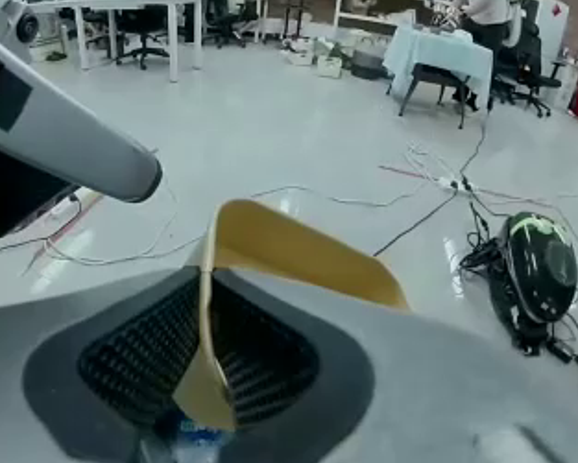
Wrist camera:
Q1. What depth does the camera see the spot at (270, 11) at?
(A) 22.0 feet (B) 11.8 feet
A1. B

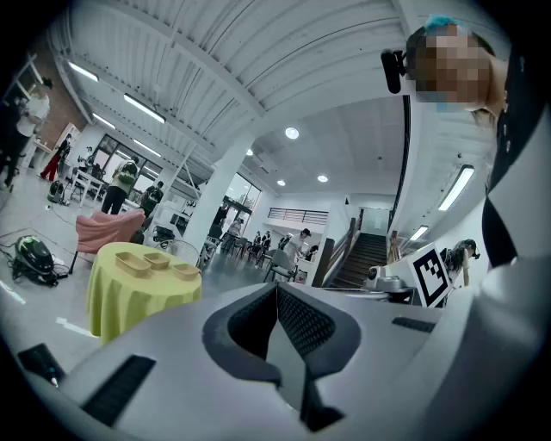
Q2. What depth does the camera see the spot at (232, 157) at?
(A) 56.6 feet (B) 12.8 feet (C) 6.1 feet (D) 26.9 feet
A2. C

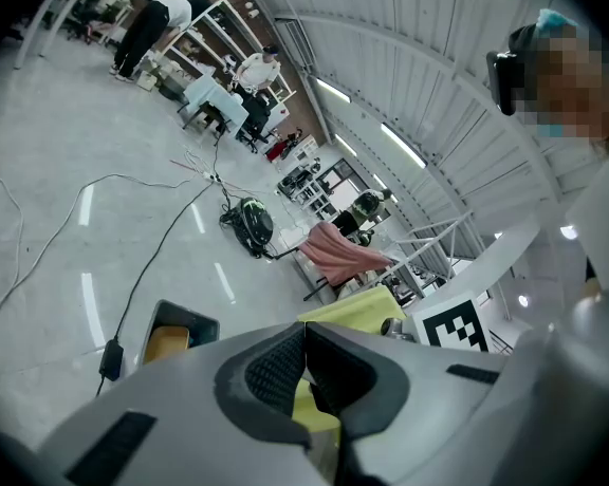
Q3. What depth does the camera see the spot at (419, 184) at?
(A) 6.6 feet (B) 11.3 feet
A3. B

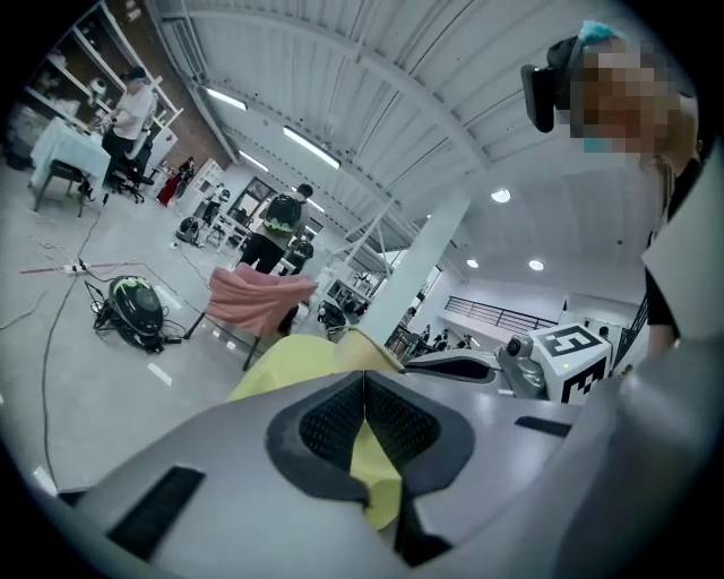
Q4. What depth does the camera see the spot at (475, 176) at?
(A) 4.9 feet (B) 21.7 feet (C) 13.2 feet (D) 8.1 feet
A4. A

